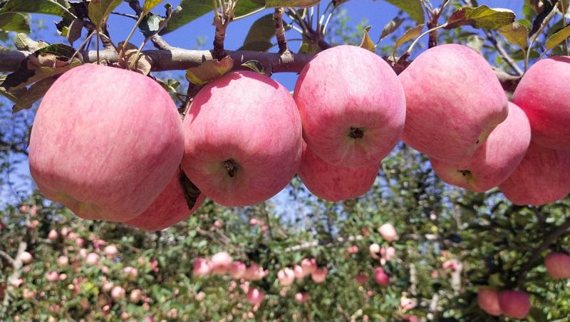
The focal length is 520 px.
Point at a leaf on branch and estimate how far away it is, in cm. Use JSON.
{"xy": [481, 18], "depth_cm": 39.5}
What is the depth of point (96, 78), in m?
0.294
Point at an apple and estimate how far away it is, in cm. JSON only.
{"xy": [105, 143], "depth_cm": 28.0}
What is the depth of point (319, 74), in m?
0.343
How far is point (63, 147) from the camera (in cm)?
27.9
